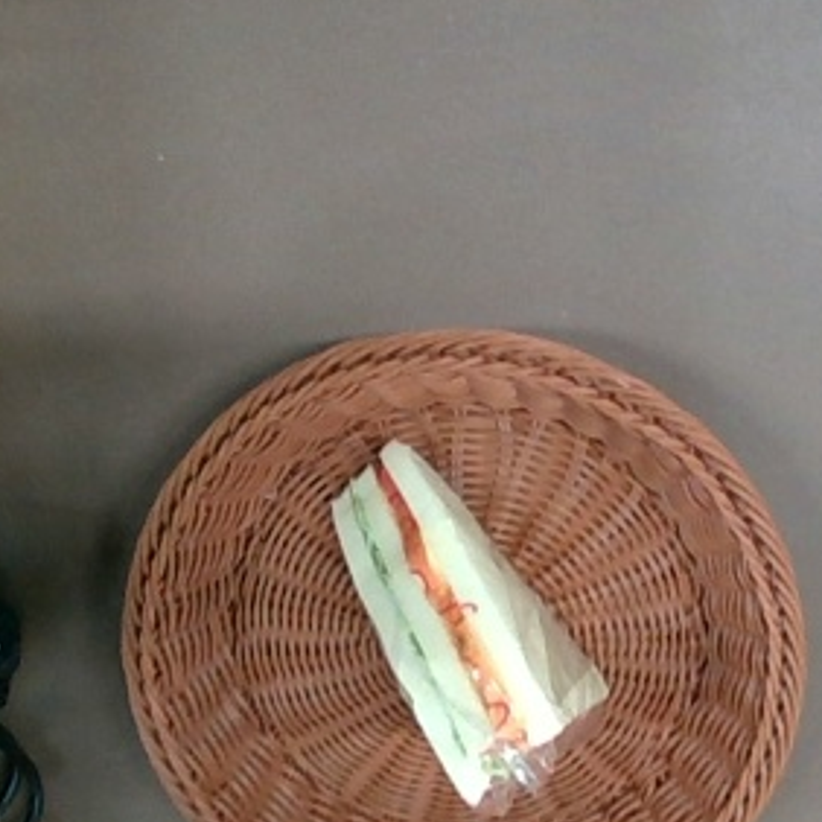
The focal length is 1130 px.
In a smallest-to-largest lineup, would putting the reddish wicker basket @ (281, 736) before the triangular white-bread sandwich @ (496, 677) be a mistake?
(A) yes (B) no
A

On a crowded shelf, which would be easier to squeeze into a gap, the triangular white-bread sandwich @ (496, 677) or the reddish wicker basket @ (281, 736)?
(A) the triangular white-bread sandwich (B) the reddish wicker basket
A

